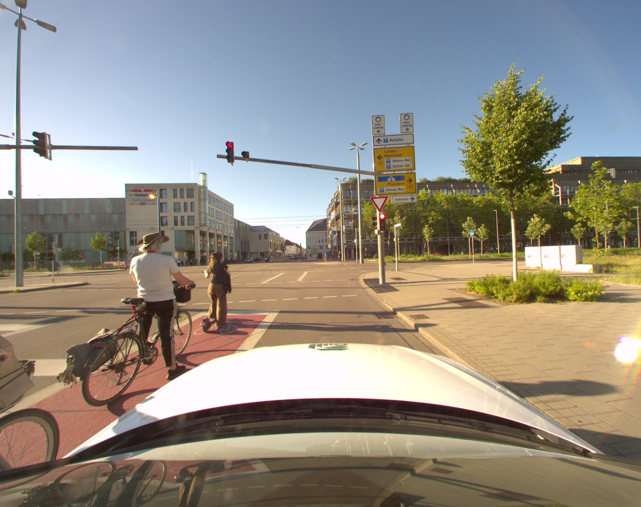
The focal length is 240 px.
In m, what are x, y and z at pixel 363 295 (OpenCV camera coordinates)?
(1.37, 1.49, 8.39)

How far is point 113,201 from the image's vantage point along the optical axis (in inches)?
2376

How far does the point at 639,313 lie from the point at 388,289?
598 cm

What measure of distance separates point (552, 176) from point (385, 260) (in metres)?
24.0

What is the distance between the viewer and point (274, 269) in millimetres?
24230

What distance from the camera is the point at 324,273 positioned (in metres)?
18.4

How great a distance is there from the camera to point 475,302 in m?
6.39

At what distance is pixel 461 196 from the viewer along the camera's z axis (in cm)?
5699

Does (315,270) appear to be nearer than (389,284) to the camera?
No

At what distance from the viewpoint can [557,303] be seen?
5.73m

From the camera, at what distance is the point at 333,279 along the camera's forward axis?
13.4 meters

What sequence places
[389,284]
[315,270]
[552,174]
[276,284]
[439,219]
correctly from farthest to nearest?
[439,219], [315,270], [276,284], [389,284], [552,174]

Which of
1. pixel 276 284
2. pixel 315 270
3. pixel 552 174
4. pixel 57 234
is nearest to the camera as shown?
pixel 552 174

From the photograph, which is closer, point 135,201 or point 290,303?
point 290,303

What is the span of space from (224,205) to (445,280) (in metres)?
80.8

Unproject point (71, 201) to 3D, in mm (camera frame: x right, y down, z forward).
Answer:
(-63068, -12319, 59557)

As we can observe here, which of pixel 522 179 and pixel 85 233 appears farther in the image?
pixel 85 233

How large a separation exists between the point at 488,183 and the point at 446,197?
53417 millimetres

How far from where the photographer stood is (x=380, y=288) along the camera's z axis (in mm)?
9749

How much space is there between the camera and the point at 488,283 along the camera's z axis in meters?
7.08

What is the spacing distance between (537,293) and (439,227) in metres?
54.1

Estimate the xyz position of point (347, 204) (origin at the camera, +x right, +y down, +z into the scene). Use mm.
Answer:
(6324, -13035, 67163)

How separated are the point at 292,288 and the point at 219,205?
74119 millimetres
